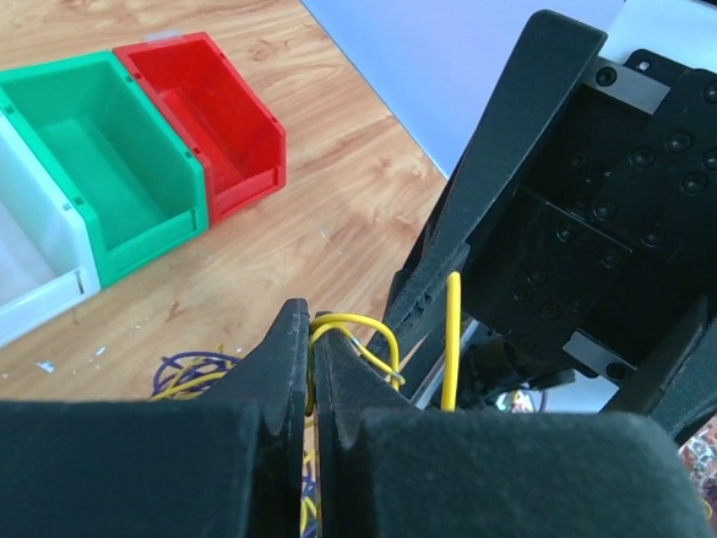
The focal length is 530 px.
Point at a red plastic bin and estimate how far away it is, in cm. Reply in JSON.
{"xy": [194, 85], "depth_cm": 58.8}
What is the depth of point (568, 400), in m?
0.710
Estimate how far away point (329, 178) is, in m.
0.686
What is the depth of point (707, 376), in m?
0.117
